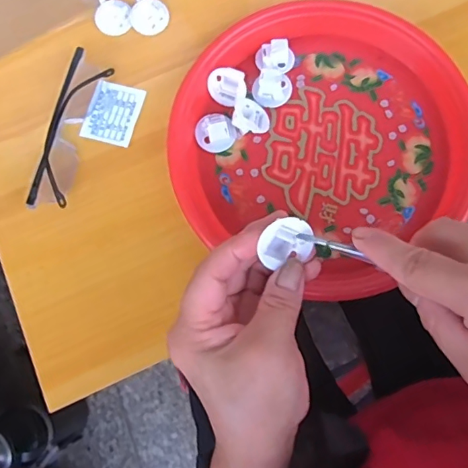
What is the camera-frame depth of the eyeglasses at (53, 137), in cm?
39.4
